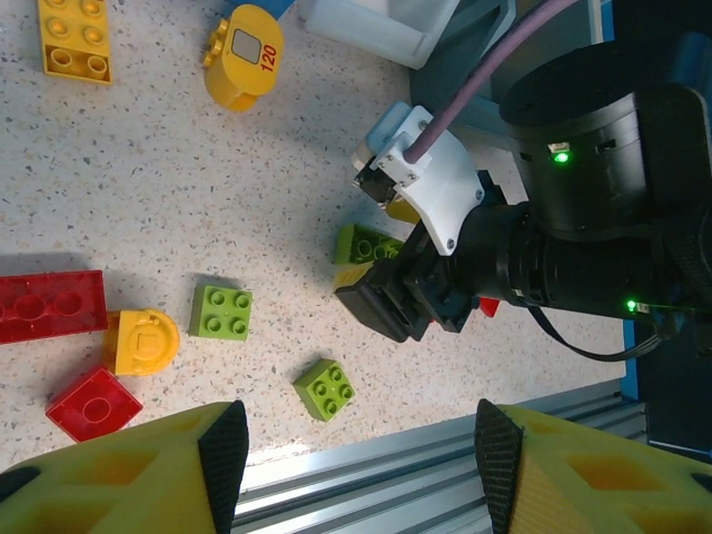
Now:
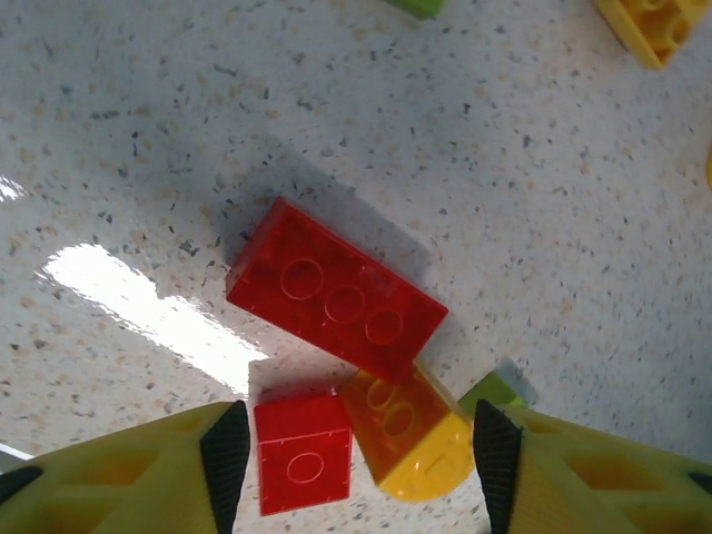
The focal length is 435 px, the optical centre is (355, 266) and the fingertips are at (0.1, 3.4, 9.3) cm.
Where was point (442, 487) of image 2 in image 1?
[165, 349]
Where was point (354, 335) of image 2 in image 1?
[53, 319]
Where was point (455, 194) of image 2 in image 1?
[68, 213]
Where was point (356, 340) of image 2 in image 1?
[58, 321]
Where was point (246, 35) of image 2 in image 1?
out of view
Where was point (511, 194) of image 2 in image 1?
[105, 191]
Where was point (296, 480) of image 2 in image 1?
[97, 420]
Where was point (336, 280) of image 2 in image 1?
[13, 299]
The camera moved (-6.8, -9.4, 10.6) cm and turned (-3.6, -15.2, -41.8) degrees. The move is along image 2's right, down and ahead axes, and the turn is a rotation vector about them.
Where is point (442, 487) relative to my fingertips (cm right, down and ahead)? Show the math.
In image 1: (165, 349)
Lens distortion: small
With the camera's turn undone = (165, 349) rotated by (3.6, 15.2, 41.8) degrees = (285, 221)
Disparity in y = 221 - 487 = -266 px
Pixels from centre = 221 - 266 = -45 px
Depth = (focal length × move down - pixels from centre × move ahead) / disparity = (435 × (-9.4) - (-45) × 10.6) / (-266) = (-4089 - (-477)) / (-266) = -3612 / (-266) = 13.6 cm
Right of the camera = (x - centre x) × depth / focal length = (442 - 355) × 13.6 / 435 = 2.7 cm
Down from the camera = (y - centre y) × depth / focal length = (487 - 266) × 13.6 / 435 = 6.9 cm
From the fingertips = (right, down, depth) - fingertips = (2.7, 6.9, 13.6) - (0.1, 3.4, 9.3) = (2.6, 3.5, 4.3) cm
Would closing now pinch that exact spot? no
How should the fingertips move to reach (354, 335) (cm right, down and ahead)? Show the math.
In image 1: (53, 319)
Lens distortion: small
With the camera's turn undone = (53, 319) rotated by (3.6, 15.2, 41.8) degrees = (235, 137)
Disparity in y = 137 - 335 = -198 px
Pixels from centre = 137 - 266 = -129 px
Depth = (focal length × move down - pixels from centre × move ahead) / disparity = (435 × (-9.4) - (-129) × 10.6) / (-198) = (-4089 - (-1367.4)) / (-198) = -2721.6 / (-198) = 13.7 cm
Right of the camera = (x - centre x) × depth / focal length = (354 - 355) × 13.7 / 435 = 0.0 cm
Down from the camera = (y - centre y) × depth / focal length = (335 - 266) × 13.7 / 435 = 2.2 cm
From the fingertips = (right, down, depth) - fingertips = (0.0, 2.2, 13.7) - (0.1, 3.4, 9.3) = (-0.1, -1.2, 4.4) cm
Would closing now pinch that exact spot? no
